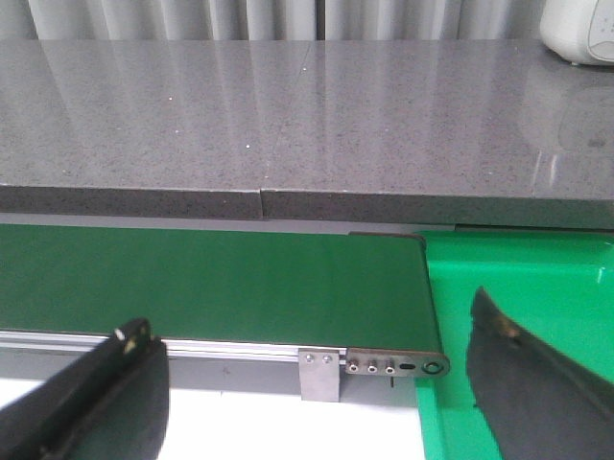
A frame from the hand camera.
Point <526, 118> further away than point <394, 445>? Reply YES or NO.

YES.

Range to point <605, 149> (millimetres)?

594

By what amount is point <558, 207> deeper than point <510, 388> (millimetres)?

416

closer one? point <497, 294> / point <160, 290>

point <160, 290>

